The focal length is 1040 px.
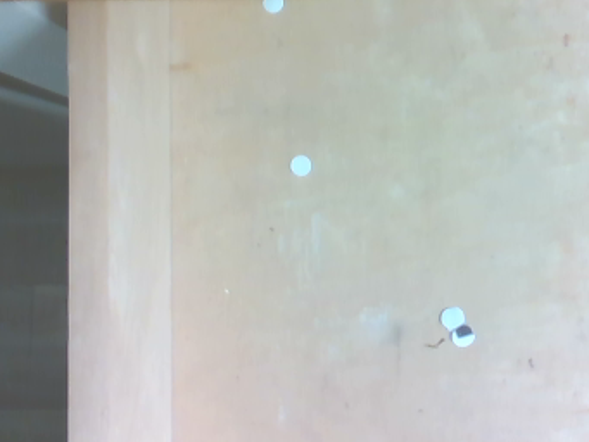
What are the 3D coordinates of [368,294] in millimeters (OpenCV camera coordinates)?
(28, 28, 400)

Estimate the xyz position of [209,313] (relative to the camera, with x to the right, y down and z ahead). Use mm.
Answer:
(-32, 35, 406)

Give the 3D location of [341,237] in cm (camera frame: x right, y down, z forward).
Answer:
(1.8, 0.6, 40.1)

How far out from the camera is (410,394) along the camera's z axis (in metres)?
0.400

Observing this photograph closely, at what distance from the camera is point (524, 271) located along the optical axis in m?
0.395

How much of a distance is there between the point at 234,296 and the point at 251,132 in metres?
0.063

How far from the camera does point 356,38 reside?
396 mm

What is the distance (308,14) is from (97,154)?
0.375ft

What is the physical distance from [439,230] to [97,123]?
0.460 ft

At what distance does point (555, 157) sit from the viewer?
0.392 meters

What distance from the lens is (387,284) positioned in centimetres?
40.0

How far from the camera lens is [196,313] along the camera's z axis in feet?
1.334

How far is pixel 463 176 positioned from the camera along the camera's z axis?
0.395 meters

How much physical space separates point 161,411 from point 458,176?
14.0 centimetres

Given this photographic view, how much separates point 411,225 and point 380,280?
0.079 ft

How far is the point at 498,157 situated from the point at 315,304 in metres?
0.089

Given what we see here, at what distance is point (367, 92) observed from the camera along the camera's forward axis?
397 millimetres

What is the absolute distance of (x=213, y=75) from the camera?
402mm
